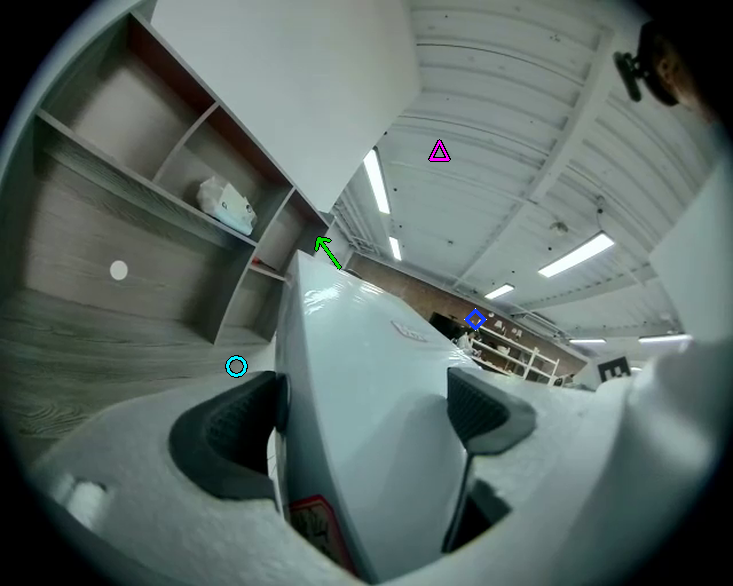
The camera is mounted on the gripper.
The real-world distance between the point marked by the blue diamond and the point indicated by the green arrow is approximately 528 cm.
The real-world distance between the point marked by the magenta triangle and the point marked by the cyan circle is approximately 243 cm.
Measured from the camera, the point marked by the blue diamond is 456 cm away.
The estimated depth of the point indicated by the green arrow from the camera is 70 cm.
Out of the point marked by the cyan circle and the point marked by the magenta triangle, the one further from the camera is the point marked by the magenta triangle.
